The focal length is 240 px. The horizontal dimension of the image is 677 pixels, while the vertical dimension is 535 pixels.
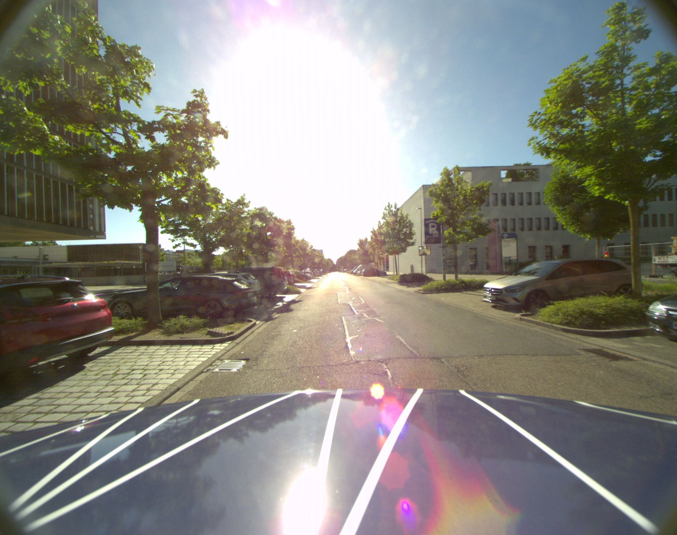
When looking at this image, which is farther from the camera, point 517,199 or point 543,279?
point 517,199

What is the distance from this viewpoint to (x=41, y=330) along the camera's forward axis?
11.2ft

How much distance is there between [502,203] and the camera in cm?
4150

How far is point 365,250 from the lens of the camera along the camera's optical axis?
49.5 m

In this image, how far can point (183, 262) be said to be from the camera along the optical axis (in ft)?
79.2

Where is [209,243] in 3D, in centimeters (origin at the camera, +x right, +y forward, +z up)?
(-1383, 2517, 285)

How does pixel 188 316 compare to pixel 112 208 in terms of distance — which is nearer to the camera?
pixel 112 208

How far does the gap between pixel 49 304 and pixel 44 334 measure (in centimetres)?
98

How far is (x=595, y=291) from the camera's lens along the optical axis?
24.1 ft

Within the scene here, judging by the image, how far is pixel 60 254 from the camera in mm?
53012

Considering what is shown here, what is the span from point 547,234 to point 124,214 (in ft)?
181

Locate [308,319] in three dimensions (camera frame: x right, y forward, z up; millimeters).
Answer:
(-1076, 8140, -1673)

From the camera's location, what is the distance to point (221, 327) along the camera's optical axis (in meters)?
6.88

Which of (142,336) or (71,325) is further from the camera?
(142,336)

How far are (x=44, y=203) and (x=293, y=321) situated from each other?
79.0 ft

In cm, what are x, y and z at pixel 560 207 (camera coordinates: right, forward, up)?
(1087, 1170, 310)

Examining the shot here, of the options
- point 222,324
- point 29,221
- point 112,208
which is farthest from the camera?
point 29,221

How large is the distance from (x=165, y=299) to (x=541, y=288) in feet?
39.1

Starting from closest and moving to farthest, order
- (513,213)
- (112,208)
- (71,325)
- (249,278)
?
(71,325) < (112,208) < (249,278) < (513,213)

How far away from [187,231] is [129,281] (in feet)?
28.8

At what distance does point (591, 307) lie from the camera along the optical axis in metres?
5.63

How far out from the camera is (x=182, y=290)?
785cm

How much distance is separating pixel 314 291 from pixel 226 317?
9748 millimetres
